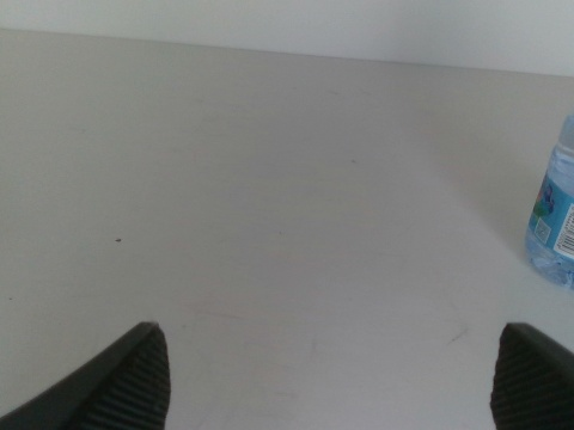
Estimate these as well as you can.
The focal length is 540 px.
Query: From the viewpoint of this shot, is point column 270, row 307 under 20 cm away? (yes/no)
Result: No.
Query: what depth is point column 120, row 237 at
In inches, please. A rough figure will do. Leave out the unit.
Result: 14
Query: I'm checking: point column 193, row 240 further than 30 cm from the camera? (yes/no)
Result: Yes.
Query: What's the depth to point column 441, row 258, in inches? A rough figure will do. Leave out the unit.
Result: 14
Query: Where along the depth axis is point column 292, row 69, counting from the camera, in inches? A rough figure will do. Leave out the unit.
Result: 23
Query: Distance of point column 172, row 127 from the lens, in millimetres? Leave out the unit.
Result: 480
